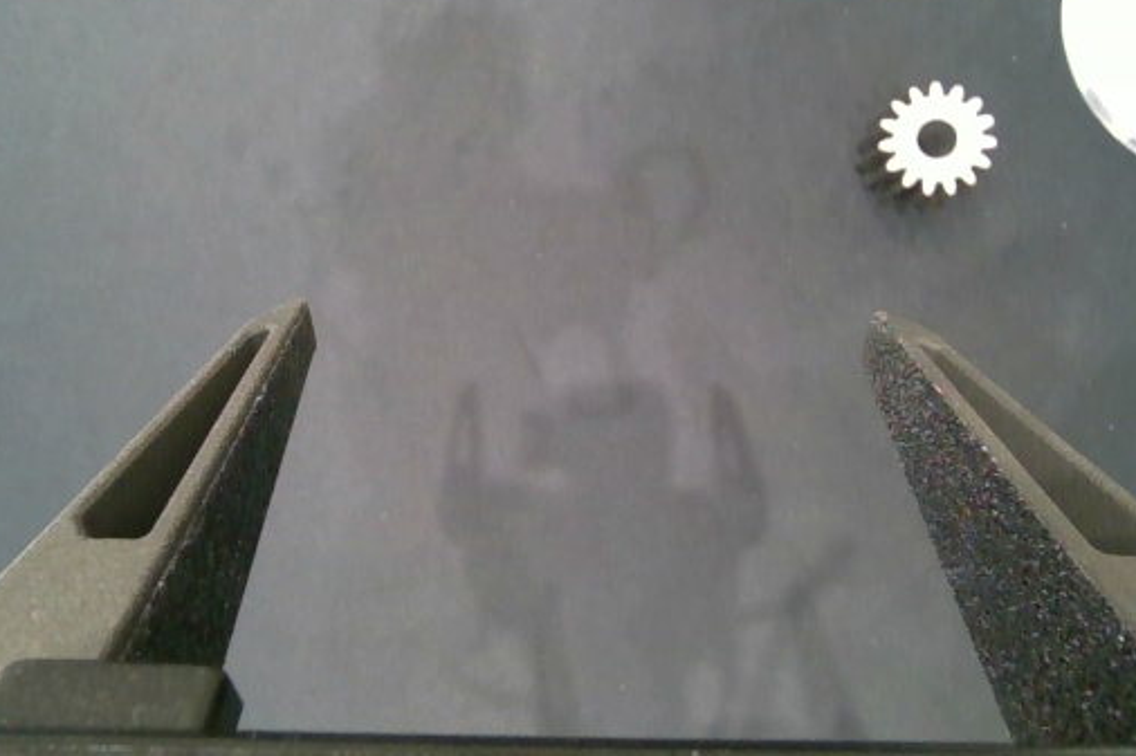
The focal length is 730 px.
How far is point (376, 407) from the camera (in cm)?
31.2
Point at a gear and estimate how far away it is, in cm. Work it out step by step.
Pixel: (923, 151)
Edge pixels: (888, 117), (975, 180)
Span in pixels = √((975 - 888)² + (180 - 117)²) = 107 px
True span ≈ 4.0 cm
Distance from the camera = focal length · true span / span in pixels = 730 · 4.0 / 107 = 27.3 cm
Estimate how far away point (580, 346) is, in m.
0.306
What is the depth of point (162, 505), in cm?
8.8
